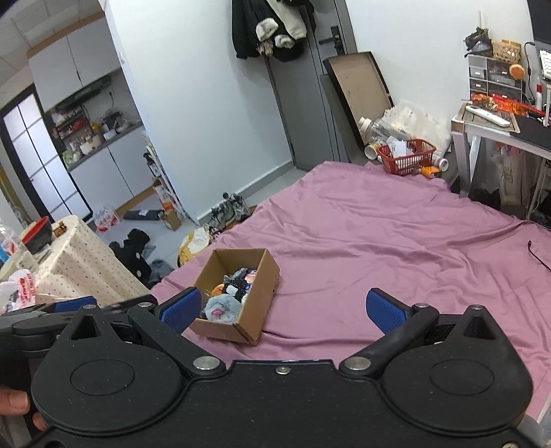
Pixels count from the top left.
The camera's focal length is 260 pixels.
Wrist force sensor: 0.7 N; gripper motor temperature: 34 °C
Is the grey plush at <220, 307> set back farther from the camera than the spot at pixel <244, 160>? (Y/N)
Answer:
N
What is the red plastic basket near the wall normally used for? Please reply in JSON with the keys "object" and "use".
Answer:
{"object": "red plastic basket", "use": "holding and carrying small items"}
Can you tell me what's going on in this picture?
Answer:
A black gripper with blue pads reaches over a floor covered by a pinkish-purple cloth, where an open cardboard box of soft toys sits in a cluttered room with a kitchen area to the left.
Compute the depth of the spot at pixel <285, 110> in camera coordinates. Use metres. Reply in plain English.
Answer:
Around 1.78 m.
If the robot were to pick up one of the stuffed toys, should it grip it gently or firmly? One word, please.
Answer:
Gently
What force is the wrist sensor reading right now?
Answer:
0.7 N
